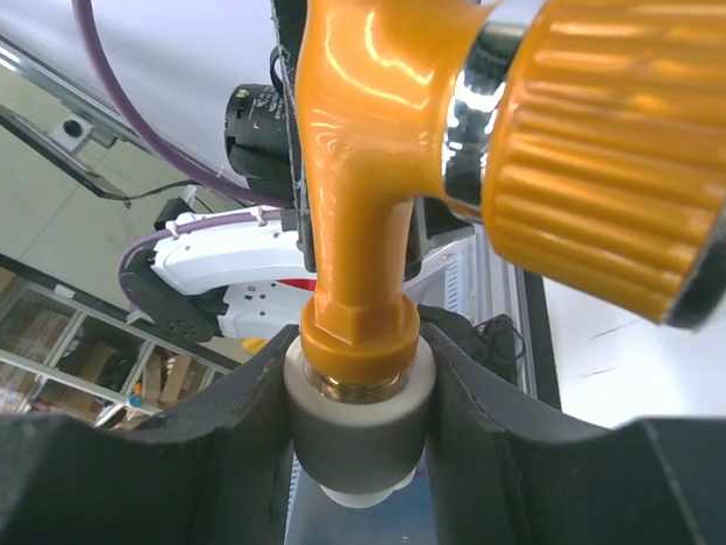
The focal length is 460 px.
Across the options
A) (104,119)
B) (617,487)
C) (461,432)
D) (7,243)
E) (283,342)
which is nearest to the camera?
(617,487)

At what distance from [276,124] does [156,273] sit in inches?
8.18

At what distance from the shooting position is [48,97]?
0.662m

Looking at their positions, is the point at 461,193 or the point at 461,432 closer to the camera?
the point at 461,193

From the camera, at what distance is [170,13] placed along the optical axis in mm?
547

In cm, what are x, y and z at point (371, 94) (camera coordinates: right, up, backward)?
(0.1, 2.6, -6.6)

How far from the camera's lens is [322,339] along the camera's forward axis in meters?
0.097

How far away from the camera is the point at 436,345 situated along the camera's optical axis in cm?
12.1

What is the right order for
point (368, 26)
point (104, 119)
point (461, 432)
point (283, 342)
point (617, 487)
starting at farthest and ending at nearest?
point (104, 119), point (283, 342), point (461, 432), point (368, 26), point (617, 487)

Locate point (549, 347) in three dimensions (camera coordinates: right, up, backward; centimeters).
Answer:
(21.1, -8.5, -50.9)

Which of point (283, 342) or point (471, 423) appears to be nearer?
point (471, 423)

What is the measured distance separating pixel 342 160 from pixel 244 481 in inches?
2.32

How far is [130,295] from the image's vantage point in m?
0.400

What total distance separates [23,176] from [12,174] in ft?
0.150

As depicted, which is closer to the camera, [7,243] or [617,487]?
[617,487]

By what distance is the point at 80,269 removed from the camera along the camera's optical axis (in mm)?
2304

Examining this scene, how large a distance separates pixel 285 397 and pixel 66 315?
2.618 meters

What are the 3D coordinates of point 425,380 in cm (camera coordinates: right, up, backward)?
(1.5, -2.6, -10.9)

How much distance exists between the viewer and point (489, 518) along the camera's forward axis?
0.238 feet

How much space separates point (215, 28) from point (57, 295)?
2208mm

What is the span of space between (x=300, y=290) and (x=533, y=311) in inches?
11.46

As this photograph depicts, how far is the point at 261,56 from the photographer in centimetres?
57.1

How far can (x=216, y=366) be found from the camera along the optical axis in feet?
8.269
